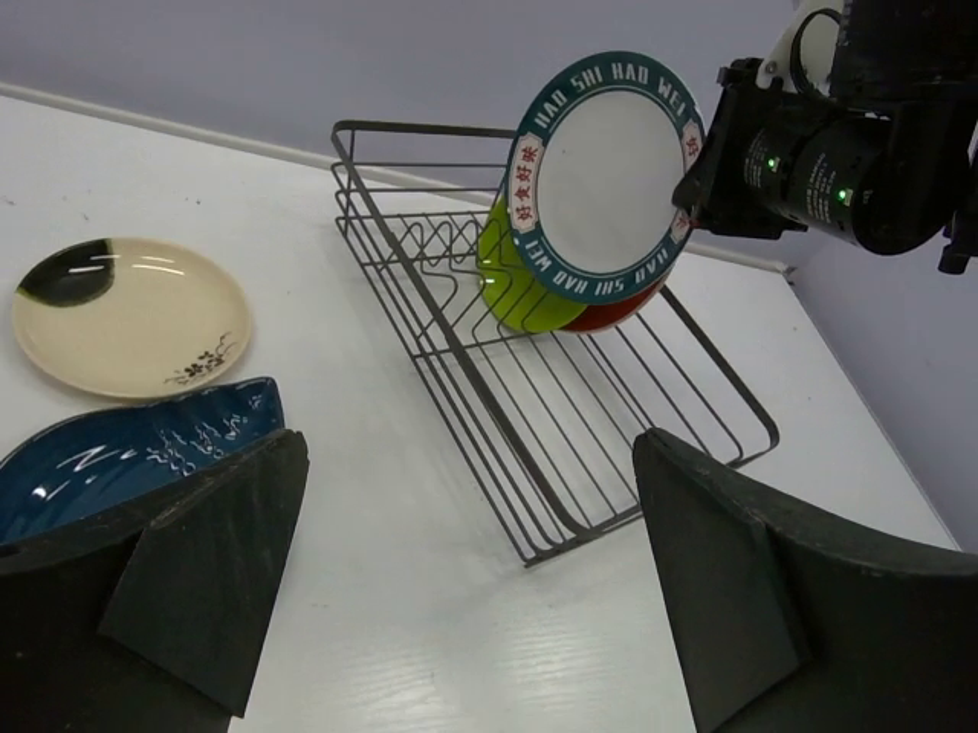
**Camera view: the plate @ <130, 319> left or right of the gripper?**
Left.

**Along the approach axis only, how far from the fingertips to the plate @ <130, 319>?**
225 mm.

